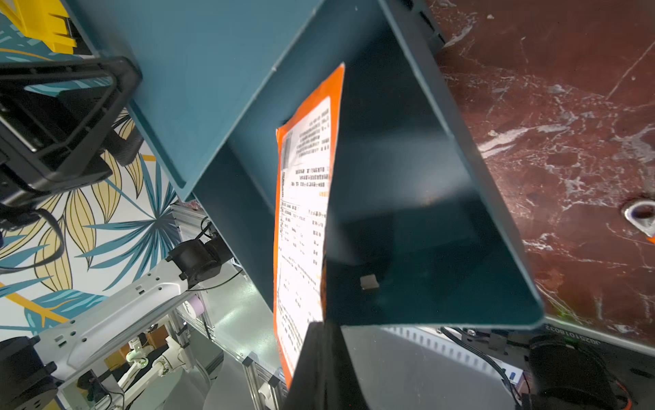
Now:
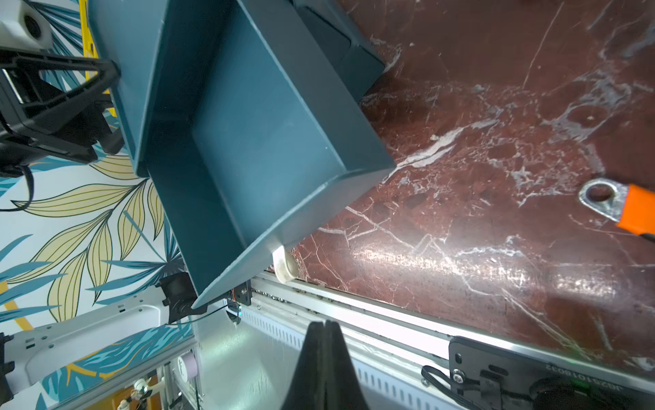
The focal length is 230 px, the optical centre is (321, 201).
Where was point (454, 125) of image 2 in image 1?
[519, 124]
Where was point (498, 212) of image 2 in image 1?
[541, 213]
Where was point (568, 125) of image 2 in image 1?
[639, 145]
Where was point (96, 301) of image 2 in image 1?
[90, 267]
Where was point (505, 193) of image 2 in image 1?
[552, 198]
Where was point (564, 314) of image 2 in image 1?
[572, 294]
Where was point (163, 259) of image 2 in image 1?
[151, 217]
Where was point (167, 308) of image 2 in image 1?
[185, 281]
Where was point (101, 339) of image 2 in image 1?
[127, 316]
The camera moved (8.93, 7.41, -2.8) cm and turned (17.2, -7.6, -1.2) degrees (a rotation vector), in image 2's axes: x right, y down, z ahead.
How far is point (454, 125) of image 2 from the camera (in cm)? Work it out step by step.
Match in image 1: (519, 124)
Lens distortion: small
Without the rotation = (519, 124) rotated by (-17.2, 7.6, 1.2) degrees = (567, 195)
Disparity in x = 567 - 454 = 113 px
Pixels from centre = 567 - 321 = 246 px
Depth = (focal length · move right - pixels from centre · move ahead) / disparity = (230 · 8.93 - 246 · (-2.8)) / 113 = (2053.9 - (-688.8)) / 113 = 2742.7 / 113 = 24.3 cm
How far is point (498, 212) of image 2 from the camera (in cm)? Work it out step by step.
Match in image 1: (541, 213)
Lens distortion: small
Without the rotation = (541, 213) rotated by (-17.2, 7.6, 1.2) degrees = (628, 300)
Disparity in x = 628 - 498 = 130 px
Pixels from centre = 628 - 321 = 307 px
Depth = (focal length · move right - pixels from centre · move ahead) / disparity = (230 · 8.93 - 307 · (-2.8)) / 130 = (2053.9 - (-859.6)) / 130 = 2913.5 / 130 = 22.4 cm
